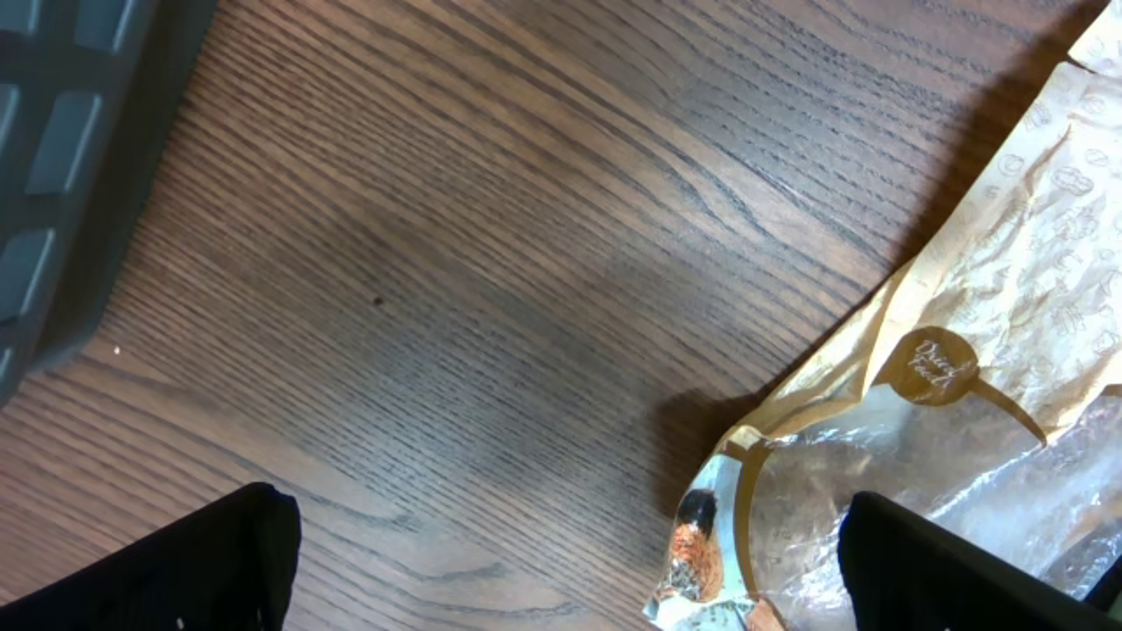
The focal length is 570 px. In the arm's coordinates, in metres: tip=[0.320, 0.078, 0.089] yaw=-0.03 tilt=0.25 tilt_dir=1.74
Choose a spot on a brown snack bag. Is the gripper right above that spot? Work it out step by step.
Brown snack bag: pixel (949, 411)
Spot straight below the gripper: (575, 355)
Error right in the picture ≈ 0.106 m
Error up in the picture ≈ -0.005 m
Picture right, in the arm's axes = (cos(yaw), sin(yaw)) = (cos(-0.03), sin(-0.03)) = (1.000, -0.030)
Picture up, in the arm's axes = (-sin(yaw), cos(yaw)) = (0.030, 1.000)
Move = error right · picture right + error up · picture up = 0.106 · (1.000, -0.030) + (-0.005) · (0.030, 1.000) = (0.106, -0.008) m
Goal = tip + move = (0.320, 0.078) + (0.106, -0.008) = (0.426, 0.070) m
Distance to move = √(0.106² + (-0.008)²) = 0.106 m
Lined up (within 0.02 m)? 0.106 ≥ 0.02, so no
